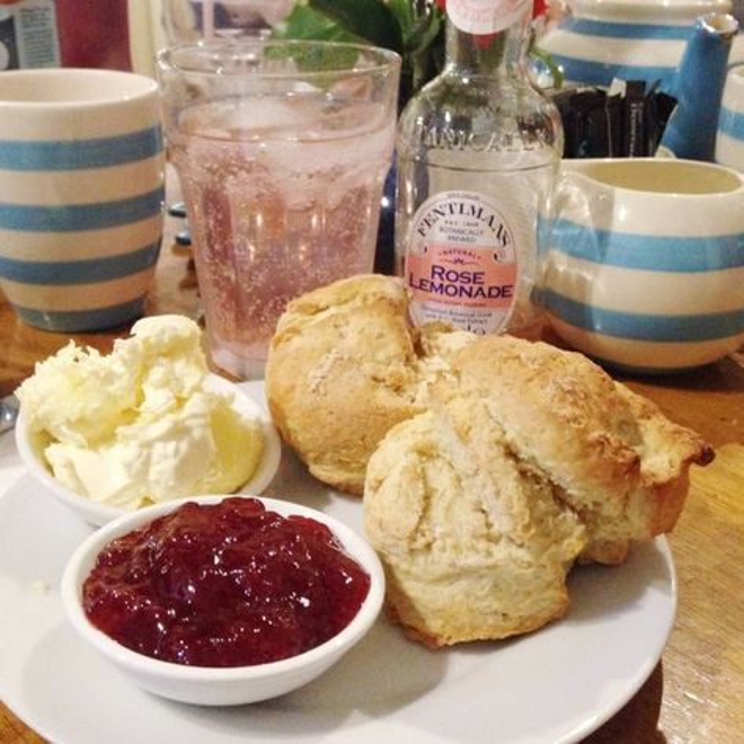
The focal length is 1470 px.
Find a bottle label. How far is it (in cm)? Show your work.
Location: (462, 262)
Opposite edges: (452, 192), (473, 331)
Apparent size = sqrt((473 - 452)**2 + (331 - 192)**2) = 141 px
Actual size ~ 5.0 cm
Depth = focal length * actual size / apparent size = 1470 * 5.0 / 141 = 52.1 cm
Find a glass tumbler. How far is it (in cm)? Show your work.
Location: (275, 175)
Opposite edges: (244, 379), (297, 43)
Apparent size = sqrt((297 - 244)**2 + (379 - 43)**2) = 340 px
Actual size ~ 12.5 cm
Depth = focal length * actual size / apparent size = 1470 * 12.5 / 340 = 54.0 cm
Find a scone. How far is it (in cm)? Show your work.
Location: (518, 487)
Opposite edges: (390, 578), (647, 402)
Apparent size = sqrt((647 - 390)**2 + (578 - 402)**2) = 311 px
Actual size ~ 8.1 cm
Depth = focal length * actual size / apparent size = 1470 * 8.1 / 311 = 38.3 cm
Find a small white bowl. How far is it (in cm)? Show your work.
Location: (225, 675)
Opposite edges: (68, 616), (369, 625)
Apparent size = sqrt((369 - 68)**2 + (625 - 616)**2) = 301 px
Actual size ~ 7.1 cm
Depth = focal length * actual size / apparent size = 1470 * 7.1 / 301 = 34.7 cm
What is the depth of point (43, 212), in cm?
55.6
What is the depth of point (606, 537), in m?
0.392
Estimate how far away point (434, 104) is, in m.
0.541
